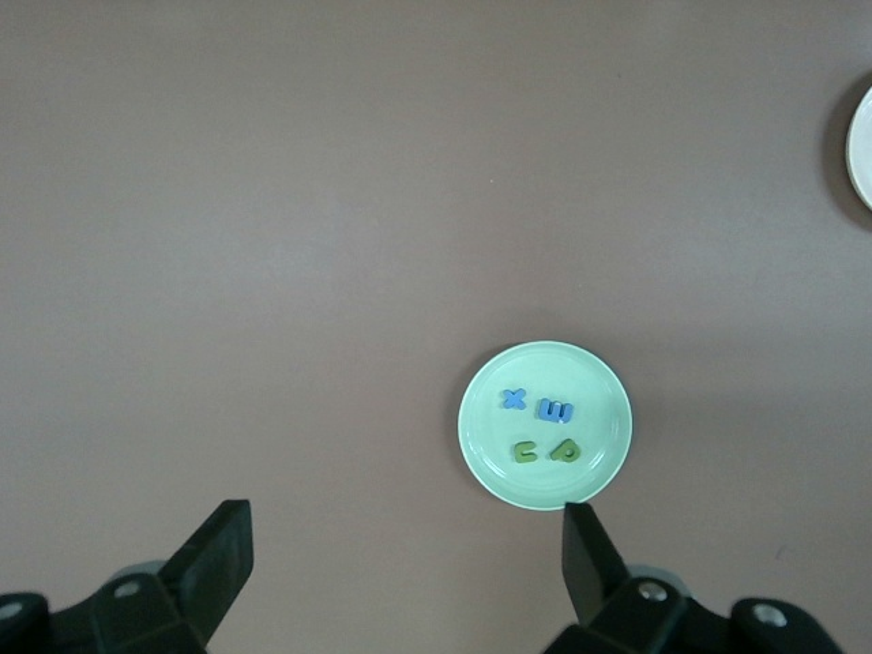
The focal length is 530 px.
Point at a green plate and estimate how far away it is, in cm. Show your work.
Location: (547, 416)
Endpoints: (459, 425), (631, 425)
Size in the image = 631 - 459 = 172 px
Physical size ≈ 19.8 cm
Depth = focal length · physical size / size in the image = 530 · 19.8 / 172 = 61.0 cm
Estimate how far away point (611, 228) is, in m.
0.615
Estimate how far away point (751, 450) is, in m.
0.632
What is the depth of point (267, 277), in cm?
63.0
